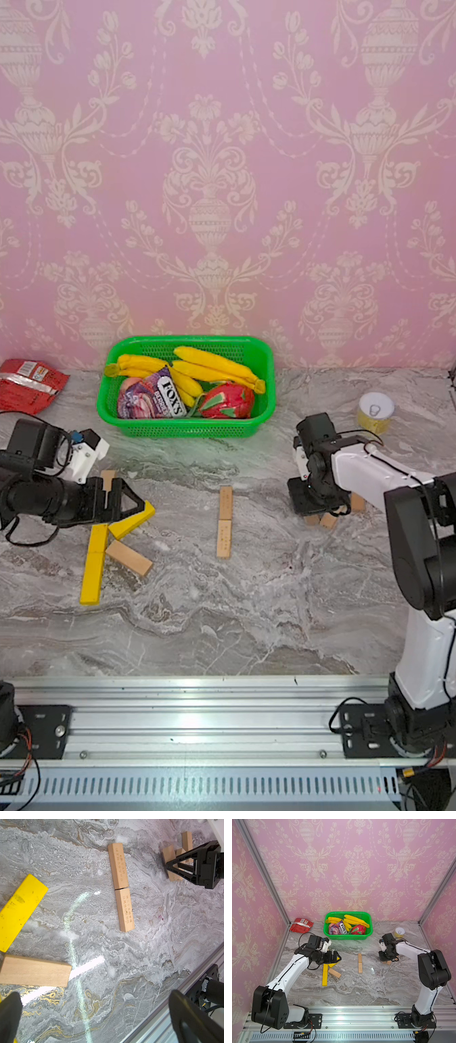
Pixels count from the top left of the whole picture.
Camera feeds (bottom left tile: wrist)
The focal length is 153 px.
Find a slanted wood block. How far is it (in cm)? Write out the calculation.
Position in the image: (33, 970)
Opposite edges: (0, 968), (68, 978)
Size in pixels = sqrt((68 - 0)^2 + (978 - 968)^2) = 69 px
Real size: about 8.8 cm
Depth = focal length * real size / size in pixels = 153 * 8.8 / 69 = 19.5 cm
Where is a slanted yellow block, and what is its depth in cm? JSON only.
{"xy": [15, 912], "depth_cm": 18.3}
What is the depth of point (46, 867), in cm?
21.7
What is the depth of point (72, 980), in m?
0.241
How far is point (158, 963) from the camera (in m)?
0.362
